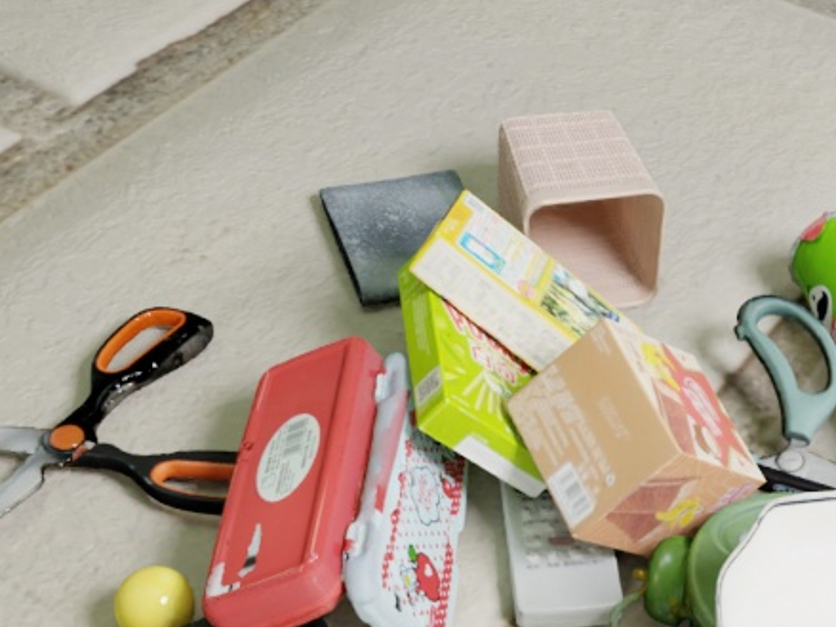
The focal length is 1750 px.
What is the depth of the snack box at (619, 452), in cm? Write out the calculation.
Edges: (577, 339), (686, 533)
True span ≈ 12.0 cm
Span in the image = √((686 − 577)² + (533 − 339)²) = 223 px
Depth = focal length × true span ÷ span in the image = 1750 × 12.0 ÷ 223 = 94.2 cm
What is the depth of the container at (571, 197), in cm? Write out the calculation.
Edges: (612, 113), (612, 304)
True span ≈ 12.2 cm
Span in the image = 304 − 113 = 191 px
Depth = focal length × true span ÷ span in the image = 1750 × 12.2 ÷ 191 = 111.8 cm
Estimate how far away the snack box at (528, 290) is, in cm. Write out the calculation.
Edges: (433, 229), (577, 340)
True span ≈ 10.6 cm
Span in the image = √((577 − 433)² + (340 − 229)²) = 182 px
Depth = focal length × true span ÷ span in the image = 1750 × 10.6 ÷ 182 = 101.9 cm
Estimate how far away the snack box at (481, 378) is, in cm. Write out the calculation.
Edges: (411, 261), (539, 494)
True span ≈ 15.0 cm
Span in the image = √((539 − 411)² + (494 − 261)²) = 266 px
Depth = focal length × true span ÷ span in the image = 1750 × 15.0 ÷ 266 = 98.7 cm
